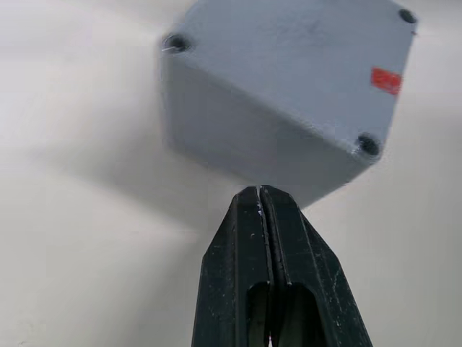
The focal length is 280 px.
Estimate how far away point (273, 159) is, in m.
0.10
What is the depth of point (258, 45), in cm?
9.1
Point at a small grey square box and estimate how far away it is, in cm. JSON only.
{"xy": [281, 90], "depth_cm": 8.5}
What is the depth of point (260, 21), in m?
0.10
